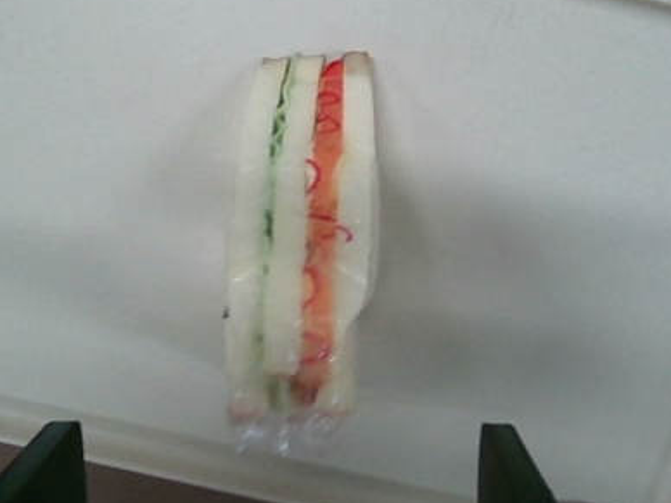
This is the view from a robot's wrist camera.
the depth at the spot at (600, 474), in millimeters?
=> 333
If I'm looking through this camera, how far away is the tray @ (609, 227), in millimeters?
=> 296
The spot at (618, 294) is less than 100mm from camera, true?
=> no
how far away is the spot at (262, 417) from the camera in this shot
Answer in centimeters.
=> 21.9
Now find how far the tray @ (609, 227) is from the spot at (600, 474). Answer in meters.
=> 0.126
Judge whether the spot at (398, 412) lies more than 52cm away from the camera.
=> no
